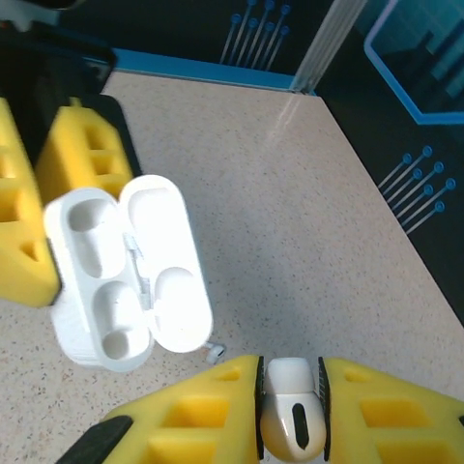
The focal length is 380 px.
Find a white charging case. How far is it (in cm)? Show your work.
Pixel: (134, 292)
Opposite edges: (100, 189), (143, 362)
Size in the image = √((143 - 100)² + (362 - 189)²) = 178 px
Real size ≈ 5.9 cm
Distance = focal length · real size / size in the image = 380 · 5.9 / 178 = 12.6 cm
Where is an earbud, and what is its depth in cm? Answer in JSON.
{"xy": [293, 430], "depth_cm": 7.8}
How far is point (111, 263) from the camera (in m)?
0.125
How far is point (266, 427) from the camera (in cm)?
8.0
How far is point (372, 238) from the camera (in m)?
0.661
